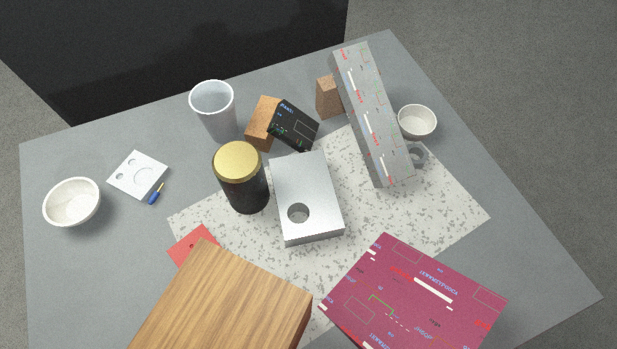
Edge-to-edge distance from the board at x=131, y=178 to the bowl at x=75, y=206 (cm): 1.8
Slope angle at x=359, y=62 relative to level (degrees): 26
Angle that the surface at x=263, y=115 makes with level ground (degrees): 0
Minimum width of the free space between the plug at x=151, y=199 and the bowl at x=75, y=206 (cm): 6.7
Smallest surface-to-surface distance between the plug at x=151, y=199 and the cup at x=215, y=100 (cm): 11.1
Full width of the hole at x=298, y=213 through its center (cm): 3.4
